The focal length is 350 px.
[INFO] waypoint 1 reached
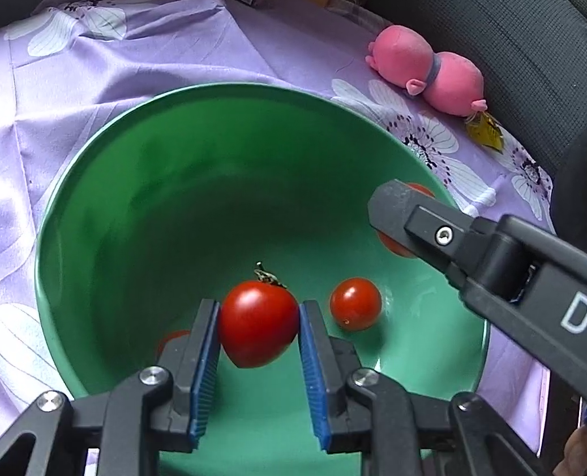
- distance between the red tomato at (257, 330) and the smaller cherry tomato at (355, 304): 4 inches
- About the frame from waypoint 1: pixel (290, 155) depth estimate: 8 inches
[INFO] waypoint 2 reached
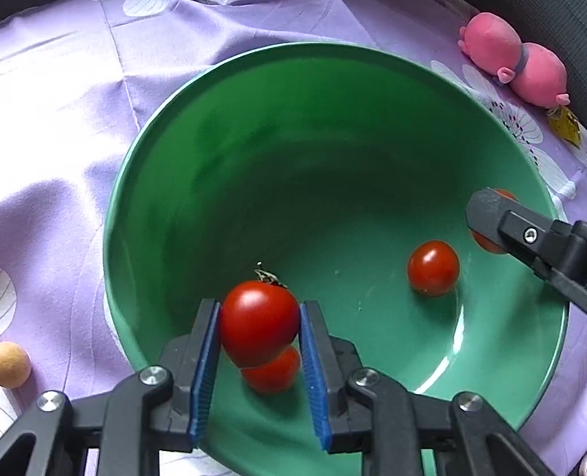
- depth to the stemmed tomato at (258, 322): 4 inches
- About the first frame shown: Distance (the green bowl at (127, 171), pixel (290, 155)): 4 inches
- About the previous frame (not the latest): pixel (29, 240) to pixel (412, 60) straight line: 18 inches
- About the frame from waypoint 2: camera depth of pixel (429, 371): 7 inches
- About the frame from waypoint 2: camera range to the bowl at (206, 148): 6 inches
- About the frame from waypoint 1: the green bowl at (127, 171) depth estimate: 6 inches
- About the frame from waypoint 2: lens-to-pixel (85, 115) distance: 8 inches
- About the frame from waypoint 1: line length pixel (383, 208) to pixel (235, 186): 5 inches
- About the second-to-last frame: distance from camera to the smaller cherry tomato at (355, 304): 7 inches
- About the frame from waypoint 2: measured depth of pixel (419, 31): 15 inches
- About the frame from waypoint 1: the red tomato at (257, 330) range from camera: 4 inches
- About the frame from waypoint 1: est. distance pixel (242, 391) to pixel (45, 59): 13 inches
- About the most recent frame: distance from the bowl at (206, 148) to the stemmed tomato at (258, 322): 4 inches
